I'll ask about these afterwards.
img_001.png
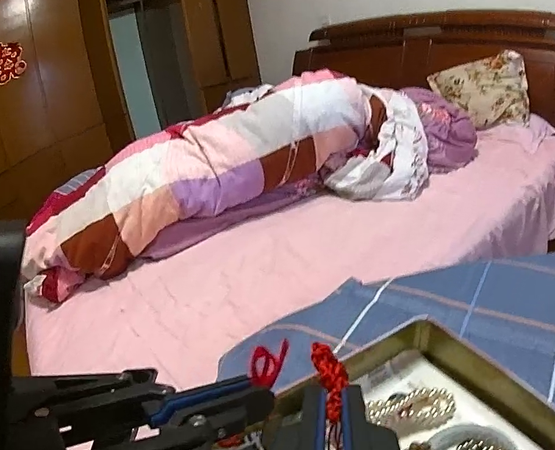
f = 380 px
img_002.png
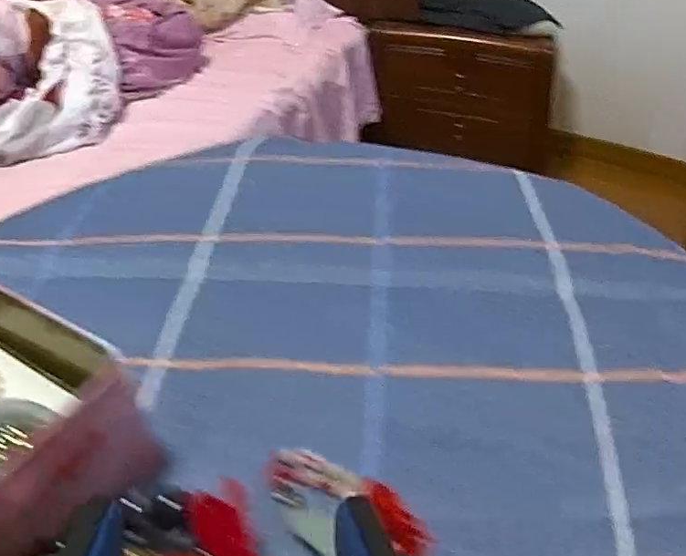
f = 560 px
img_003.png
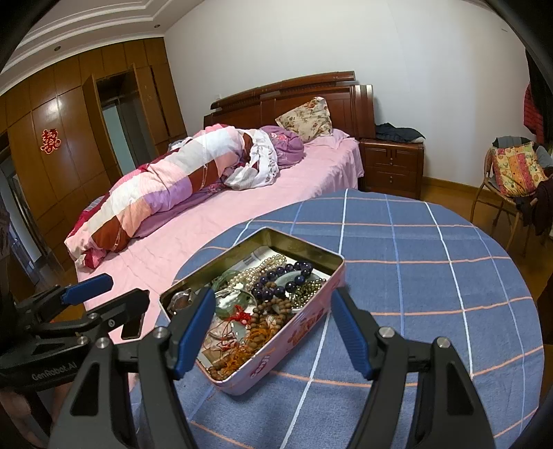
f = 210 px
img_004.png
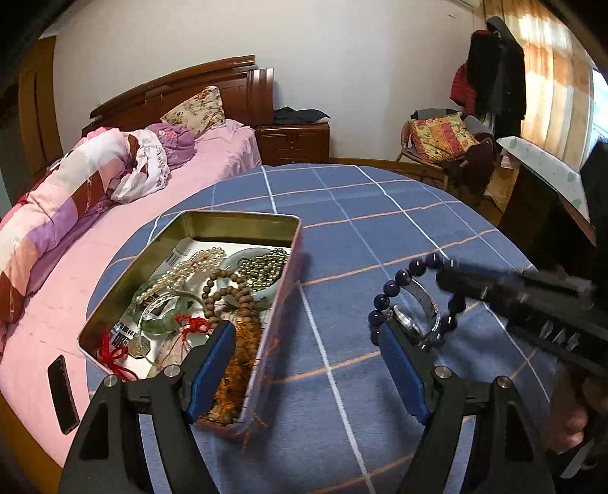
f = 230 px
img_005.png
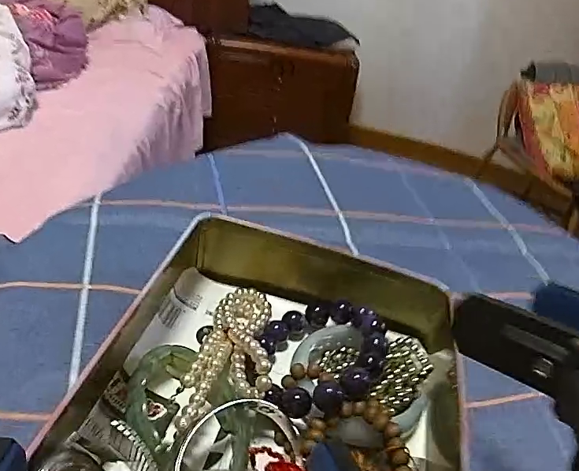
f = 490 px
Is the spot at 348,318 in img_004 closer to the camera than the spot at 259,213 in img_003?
yep
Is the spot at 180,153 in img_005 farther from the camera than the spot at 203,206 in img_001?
yep
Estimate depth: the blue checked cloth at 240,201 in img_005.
0.364m
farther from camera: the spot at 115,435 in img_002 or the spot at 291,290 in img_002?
the spot at 291,290 in img_002
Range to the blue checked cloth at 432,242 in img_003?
0.271m
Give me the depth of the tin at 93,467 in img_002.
0.157m
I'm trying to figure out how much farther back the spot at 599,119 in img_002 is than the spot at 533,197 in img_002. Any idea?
1.477m
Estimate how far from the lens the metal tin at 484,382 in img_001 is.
0.215m
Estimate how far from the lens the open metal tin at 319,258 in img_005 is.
0.271m
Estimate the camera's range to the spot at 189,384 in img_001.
0.492m
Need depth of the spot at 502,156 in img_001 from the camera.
1.147m
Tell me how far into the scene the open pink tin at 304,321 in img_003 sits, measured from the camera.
0.202m
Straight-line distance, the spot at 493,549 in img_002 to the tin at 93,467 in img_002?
0.132m
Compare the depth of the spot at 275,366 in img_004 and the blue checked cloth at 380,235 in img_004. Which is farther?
the blue checked cloth at 380,235 in img_004
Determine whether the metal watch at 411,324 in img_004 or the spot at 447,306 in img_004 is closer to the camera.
the metal watch at 411,324 in img_004
